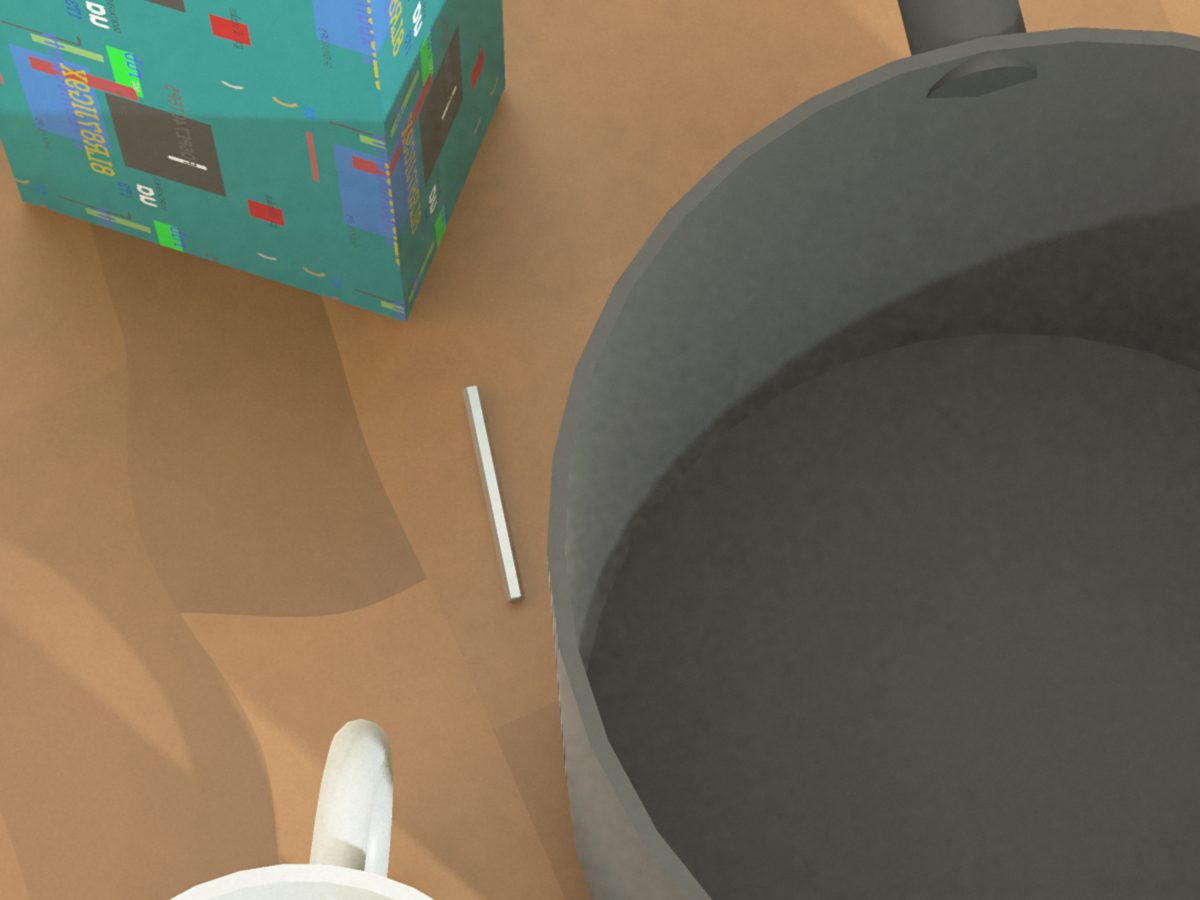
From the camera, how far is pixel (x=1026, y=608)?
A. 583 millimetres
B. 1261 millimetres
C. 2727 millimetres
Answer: A.
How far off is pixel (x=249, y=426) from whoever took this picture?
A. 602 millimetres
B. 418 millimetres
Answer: A.
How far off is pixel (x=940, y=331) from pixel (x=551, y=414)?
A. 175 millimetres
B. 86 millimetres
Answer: B.
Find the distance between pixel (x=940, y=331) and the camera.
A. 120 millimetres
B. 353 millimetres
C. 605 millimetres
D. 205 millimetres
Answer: C.
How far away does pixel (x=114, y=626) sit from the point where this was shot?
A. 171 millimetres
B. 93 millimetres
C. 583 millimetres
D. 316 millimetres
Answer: C.
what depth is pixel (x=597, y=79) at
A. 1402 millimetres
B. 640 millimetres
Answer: B.
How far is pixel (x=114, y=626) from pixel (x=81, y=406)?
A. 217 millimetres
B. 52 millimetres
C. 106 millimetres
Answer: B.
